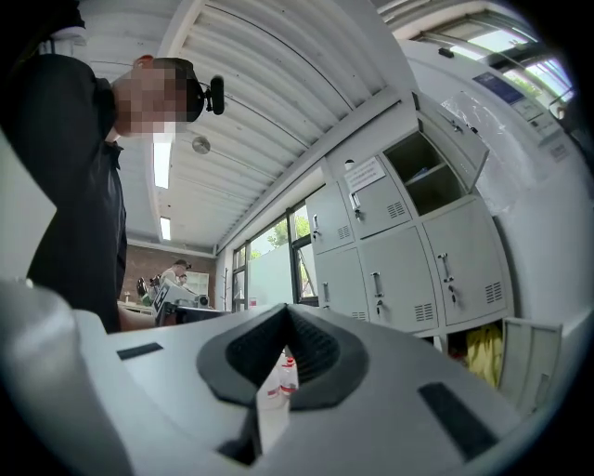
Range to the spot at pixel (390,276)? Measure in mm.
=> Roughly 525 mm.
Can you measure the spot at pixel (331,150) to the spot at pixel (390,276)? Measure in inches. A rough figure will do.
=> Roughly 65 in in a straight line.
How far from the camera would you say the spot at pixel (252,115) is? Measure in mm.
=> 1245 mm or so.
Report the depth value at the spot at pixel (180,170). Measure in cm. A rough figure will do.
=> Its depth is about 166 cm.
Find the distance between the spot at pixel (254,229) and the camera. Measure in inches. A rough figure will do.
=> Roughly 118 in from the viewpoint.
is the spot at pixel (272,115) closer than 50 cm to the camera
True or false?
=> false
